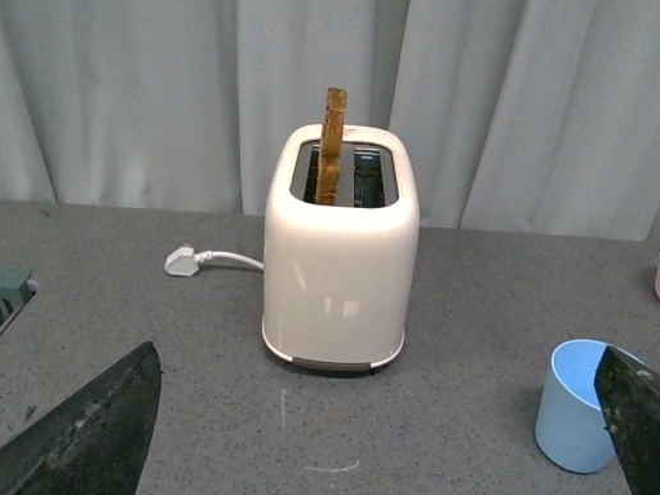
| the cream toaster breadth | 0.121 m |
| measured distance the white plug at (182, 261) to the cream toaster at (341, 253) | 0.253 m |
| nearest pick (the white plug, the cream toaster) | the cream toaster |
